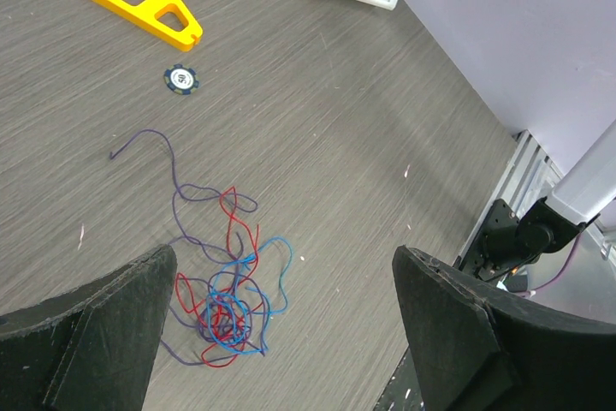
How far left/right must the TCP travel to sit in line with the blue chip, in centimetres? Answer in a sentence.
Seen from the wrist camera, the blue chip is offset from the fingertips by 13.4 cm to the left.

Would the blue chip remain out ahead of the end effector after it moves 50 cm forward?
No.

